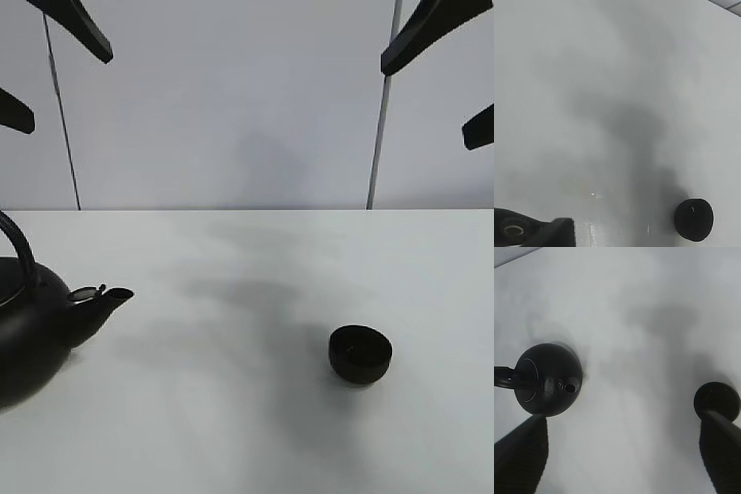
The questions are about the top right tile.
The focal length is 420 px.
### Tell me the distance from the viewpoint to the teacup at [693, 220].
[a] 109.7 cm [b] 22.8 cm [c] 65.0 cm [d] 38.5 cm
[d] 38.5 cm

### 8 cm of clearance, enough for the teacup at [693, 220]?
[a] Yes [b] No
[a] Yes

